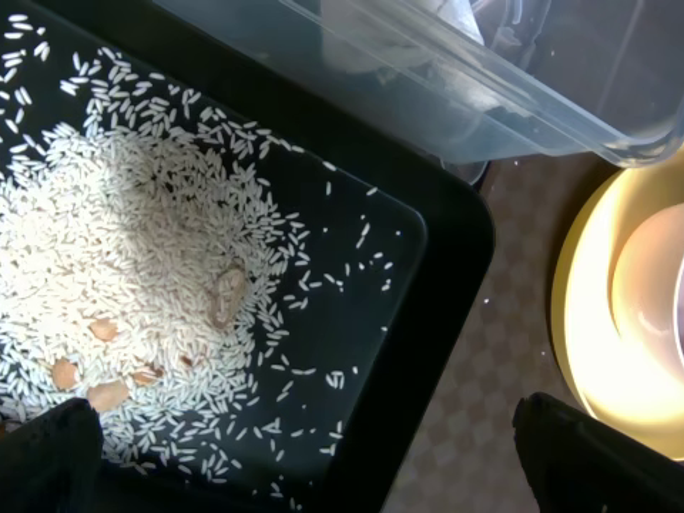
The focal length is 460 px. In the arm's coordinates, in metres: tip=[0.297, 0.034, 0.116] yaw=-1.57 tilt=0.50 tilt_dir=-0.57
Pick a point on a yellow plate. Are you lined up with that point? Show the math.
Yellow plate: at (629, 392)
Spot straight below the gripper: (226, 320)
Offset right in the image ≈ 0.241 m
Offset up in the image ≈ -0.053 m
Image right, in the arm's axes = (cos(yaw), sin(yaw)) = (cos(-1.57), sin(-1.57)) = (0.001, -1.000)
Image up, in the arm's axes = (-sin(yaw), cos(yaw)) = (1.000, 0.001)
Move = offset right · image right + offset up · image up = 0.241 · (0.001, -1.000) + (-0.053) · (1.000, 0.001) = (-0.053, -0.241) m
New position = tip + move = (0.297, 0.034) + (-0.053, -0.241) = (0.244, -0.207) m
Distance to move = √((-0.053)² + (-0.241)²) = 0.247 m
Lined up (within 0.02 m)? 0.247 ≥ 0.02, so no
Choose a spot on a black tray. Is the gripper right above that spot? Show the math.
Black tray: at (207, 66)
Spot straight below the gripper: (226, 320)
Offset right in the image ≈ -0.011 m
Offset up in the image ≈ 0.107 m
Image right, in the arm's axes = (cos(yaw), sin(yaw)) = (cos(-1.57), sin(-1.57)) = (0.001, -1.000)
Image up, in the arm's axes = (-sin(yaw), cos(yaw)) = (1.000, 0.001)
Move = offset right · image right + offset up · image up = -0.011 · (0.001, -1.000) + 0.107 · (1.000, 0.001) = (0.107, 0.011) m
New position = tip + move = (0.297, 0.034) + (0.107, 0.011) = (0.404, 0.045) m
Distance to move = √(0.107² + 0.011²) = 0.108 m
Lined up (within 0.02 m)? 0.108 ≥ 0.02, so no
